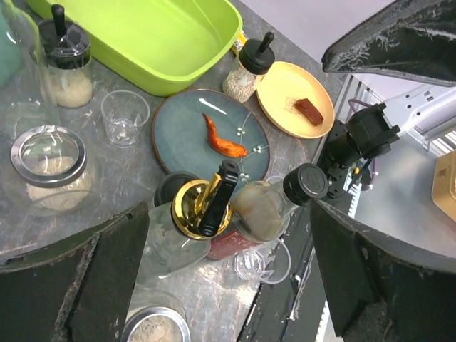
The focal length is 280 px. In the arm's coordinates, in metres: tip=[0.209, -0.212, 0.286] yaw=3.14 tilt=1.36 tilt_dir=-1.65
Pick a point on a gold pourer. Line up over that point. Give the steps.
Gold pourer: pixel (201, 211)
Where the gripper would land: (227, 208)
Error right in the image ~ -0.013 m
Error up in the image ~ -0.001 m
Image right, in the arm's axes = (cos(yaw), sin(yaw)) = (cos(3.14), sin(3.14)) = (-1.000, 0.002)
Image up, in the arm's axes = (-sin(yaw), cos(yaw)) = (-0.002, -1.000)
Move = error right * image right + error up * image up = -0.013 * (-1.000, 0.002) + (-0.001) * (-0.002, -1.000) = (0.013, 0.001) m
New position = tip + move = (0.209, -0.212) + (0.013, 0.001) = (0.222, -0.211) m
Length of the move = sqrt(0.013**2 + 0.001**2) = 0.013 m
Lined up already (within 0.02 m)? 0.013 < 0.02, so yes
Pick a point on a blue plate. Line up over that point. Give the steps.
Blue plate: pixel (179, 128)
Where the gripper would land: (227, 208)
Error right in the image ~ 0.006 m (measured parallel to the ground, though from here the point appears left of the landing spot)
Error up in the image ~ 0.235 m
Image right, in the arm's axes = (cos(yaw), sin(yaw)) = (cos(3.14), sin(3.14)) = (-1.000, 0.002)
Image up, in the arm's axes = (-sin(yaw), cos(yaw)) = (-0.002, -1.000)
Move = error right * image right + error up * image up = 0.006 * (-1.000, 0.002) + 0.235 * (-0.002, -1.000) = (-0.006, -0.235) m
New position = tip + move = (0.209, -0.212) + (-0.006, -0.235) = (0.203, -0.447) m
Length of the move = sqrt((-0.006)**2 + (-0.235)**2) = 0.235 m
Lined up already (within 0.02 m)? 0.235 >= 0.02, so no
